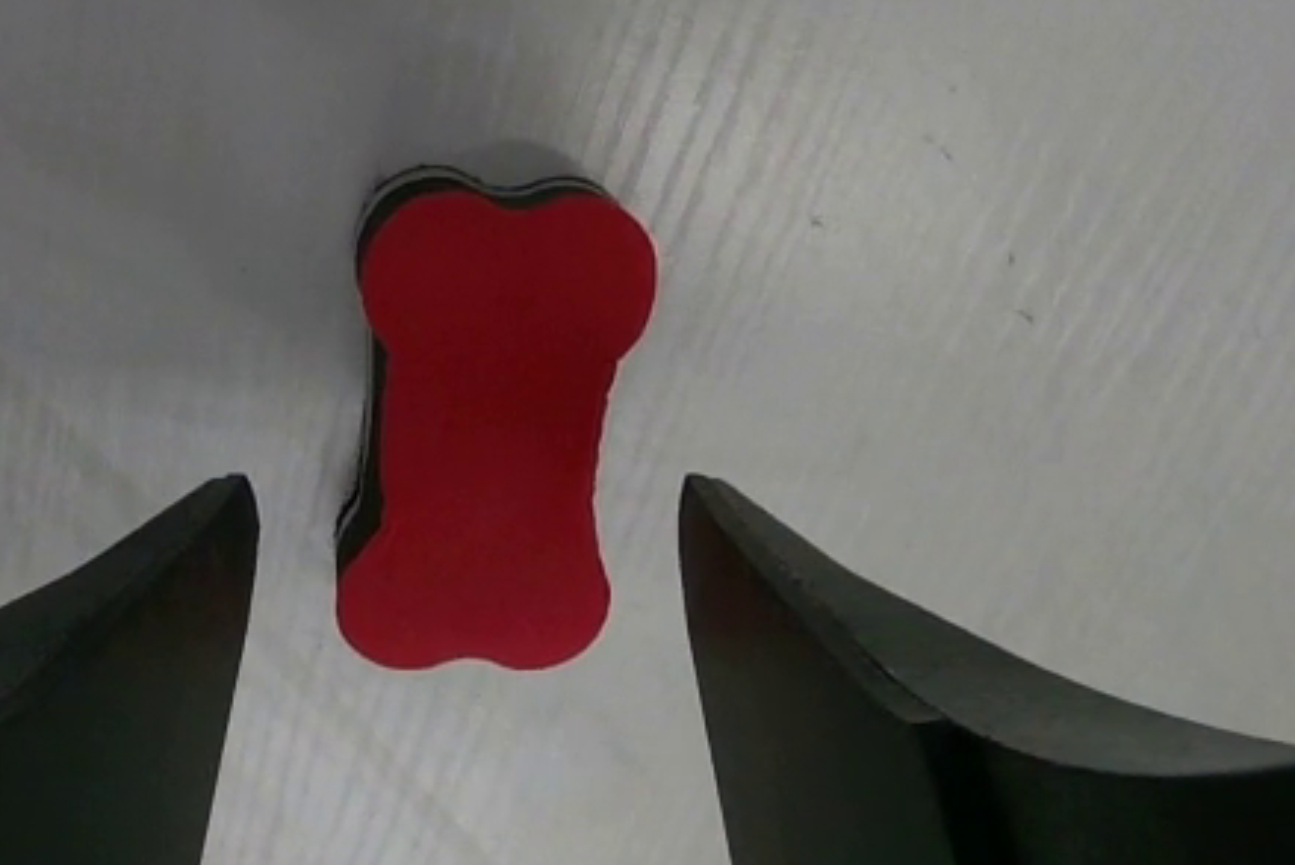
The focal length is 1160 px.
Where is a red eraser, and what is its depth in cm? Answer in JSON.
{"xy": [505, 293], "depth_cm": 14.7}
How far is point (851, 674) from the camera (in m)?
0.084
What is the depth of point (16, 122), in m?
0.151
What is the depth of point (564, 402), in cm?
15.3
